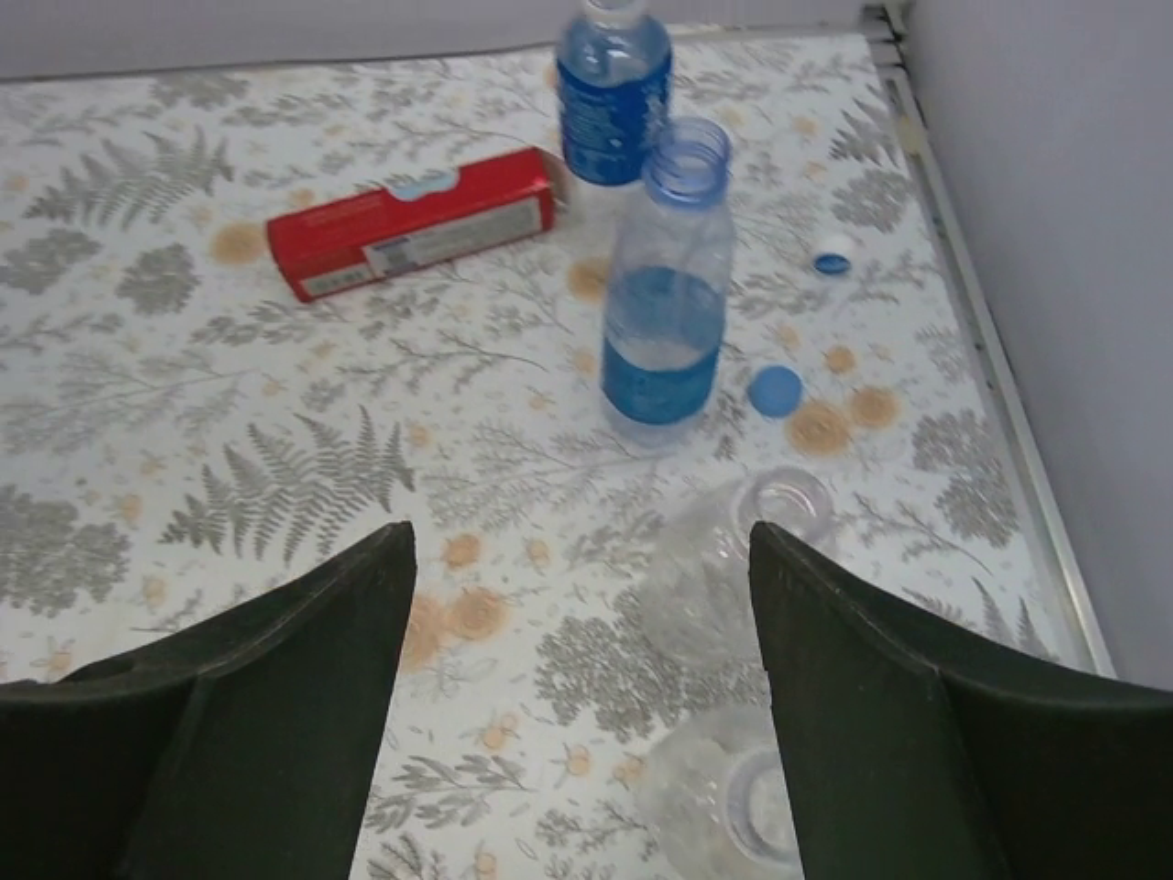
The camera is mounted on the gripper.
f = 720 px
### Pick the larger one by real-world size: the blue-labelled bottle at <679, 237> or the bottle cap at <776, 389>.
blue-labelled bottle

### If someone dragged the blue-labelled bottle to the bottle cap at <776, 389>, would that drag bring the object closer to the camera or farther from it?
farther

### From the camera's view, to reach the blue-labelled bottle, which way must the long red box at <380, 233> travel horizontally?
right

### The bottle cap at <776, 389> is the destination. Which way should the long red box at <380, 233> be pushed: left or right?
right

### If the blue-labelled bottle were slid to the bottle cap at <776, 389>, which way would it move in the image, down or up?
down

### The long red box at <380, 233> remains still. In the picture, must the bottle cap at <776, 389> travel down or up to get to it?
up

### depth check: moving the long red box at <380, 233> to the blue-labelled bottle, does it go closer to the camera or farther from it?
closer

